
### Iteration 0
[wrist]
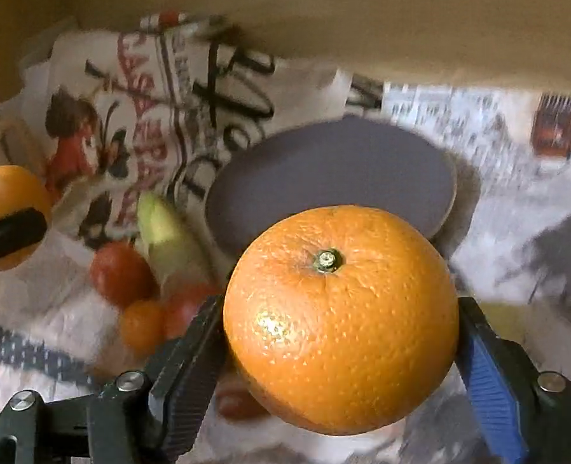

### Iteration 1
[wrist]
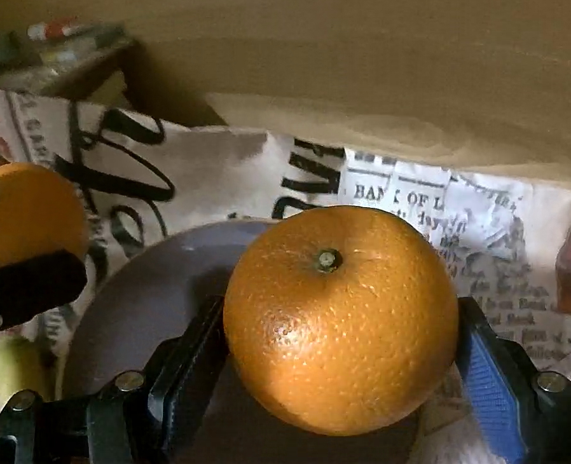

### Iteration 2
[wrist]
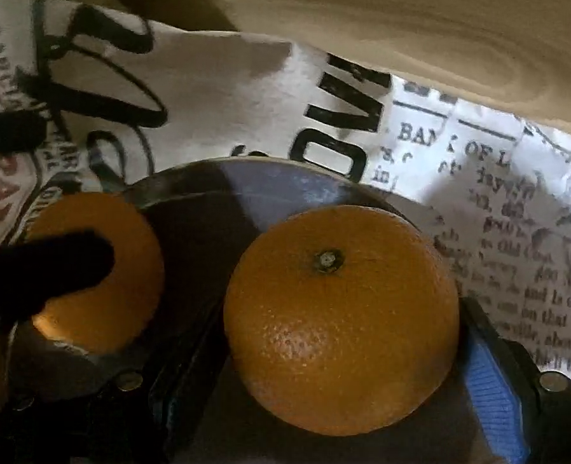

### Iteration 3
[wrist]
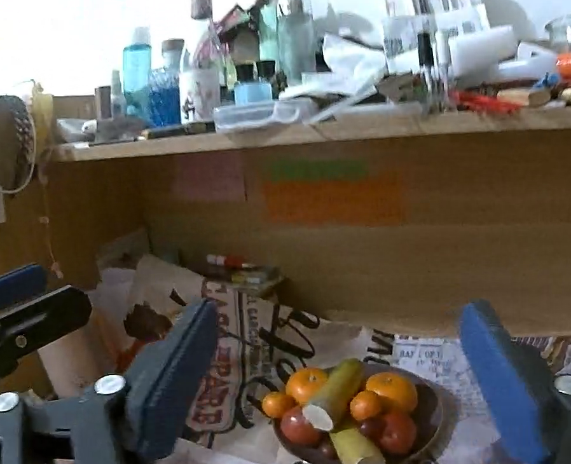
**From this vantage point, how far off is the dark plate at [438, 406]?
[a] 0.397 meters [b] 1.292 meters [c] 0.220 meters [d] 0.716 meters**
[a] 0.397 meters

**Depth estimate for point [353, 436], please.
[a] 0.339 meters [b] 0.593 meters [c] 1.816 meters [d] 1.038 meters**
[a] 0.339 meters

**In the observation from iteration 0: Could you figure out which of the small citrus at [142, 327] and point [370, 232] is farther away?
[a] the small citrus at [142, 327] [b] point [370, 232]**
[a] the small citrus at [142, 327]

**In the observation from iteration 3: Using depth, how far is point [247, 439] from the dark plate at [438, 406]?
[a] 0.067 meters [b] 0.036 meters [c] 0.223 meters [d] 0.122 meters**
[c] 0.223 meters

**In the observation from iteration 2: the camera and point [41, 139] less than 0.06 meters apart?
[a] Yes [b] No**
[b] No

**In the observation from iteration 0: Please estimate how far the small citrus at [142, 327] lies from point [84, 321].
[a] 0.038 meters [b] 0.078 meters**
[b] 0.078 meters

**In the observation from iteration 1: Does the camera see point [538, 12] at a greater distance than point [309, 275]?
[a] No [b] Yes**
[b] Yes

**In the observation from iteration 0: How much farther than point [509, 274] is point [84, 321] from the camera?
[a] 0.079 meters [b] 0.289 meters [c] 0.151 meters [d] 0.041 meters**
[d] 0.041 meters

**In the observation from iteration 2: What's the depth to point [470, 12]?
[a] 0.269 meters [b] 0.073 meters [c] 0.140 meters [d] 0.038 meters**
[c] 0.140 meters

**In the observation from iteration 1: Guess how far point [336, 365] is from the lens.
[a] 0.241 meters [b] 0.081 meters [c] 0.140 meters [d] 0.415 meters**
[b] 0.081 meters

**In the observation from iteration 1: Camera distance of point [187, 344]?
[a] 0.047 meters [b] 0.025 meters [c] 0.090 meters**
[c] 0.090 meters

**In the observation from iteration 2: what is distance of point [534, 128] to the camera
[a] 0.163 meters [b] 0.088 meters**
[a] 0.163 meters

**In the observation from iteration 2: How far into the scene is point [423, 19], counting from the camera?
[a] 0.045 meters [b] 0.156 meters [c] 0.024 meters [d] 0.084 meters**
[b] 0.156 meters

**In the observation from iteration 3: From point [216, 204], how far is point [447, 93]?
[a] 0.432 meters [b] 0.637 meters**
[a] 0.432 meters

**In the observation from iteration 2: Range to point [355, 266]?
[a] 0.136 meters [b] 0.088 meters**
[b] 0.088 meters

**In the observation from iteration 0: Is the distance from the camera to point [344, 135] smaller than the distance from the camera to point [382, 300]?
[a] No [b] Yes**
[a] No

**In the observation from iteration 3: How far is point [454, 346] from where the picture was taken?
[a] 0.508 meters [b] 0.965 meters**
[a] 0.508 meters

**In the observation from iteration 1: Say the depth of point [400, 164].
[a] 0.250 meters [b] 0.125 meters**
[a] 0.250 meters

